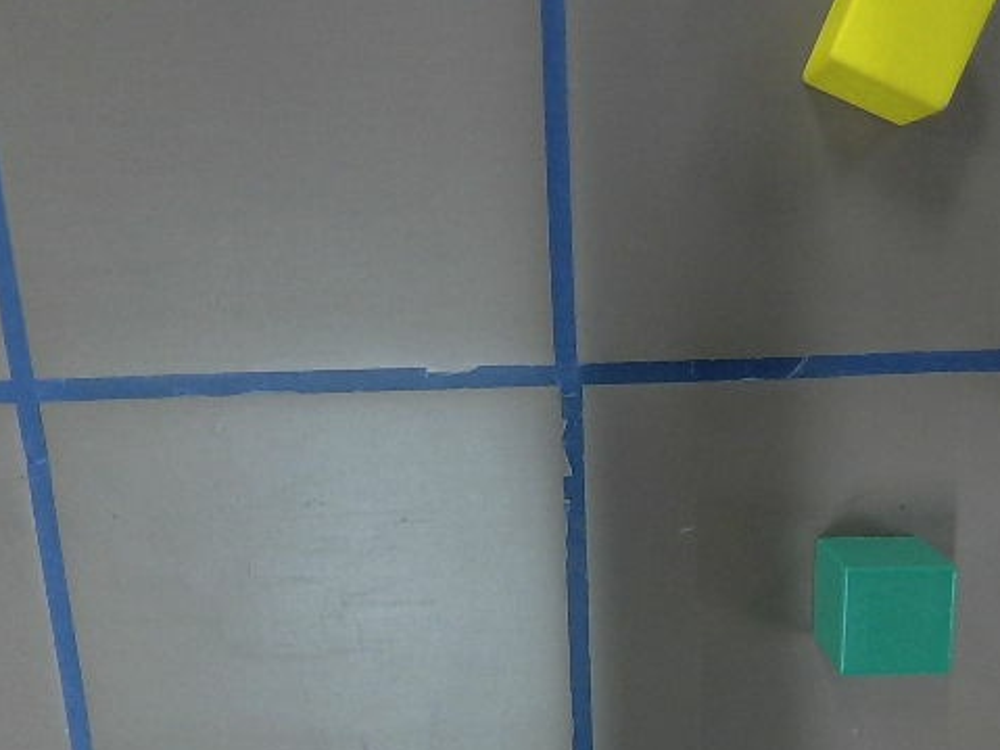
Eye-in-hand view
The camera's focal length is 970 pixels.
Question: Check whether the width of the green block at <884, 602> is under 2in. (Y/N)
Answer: N

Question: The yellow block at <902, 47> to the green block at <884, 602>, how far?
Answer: About 8.6in

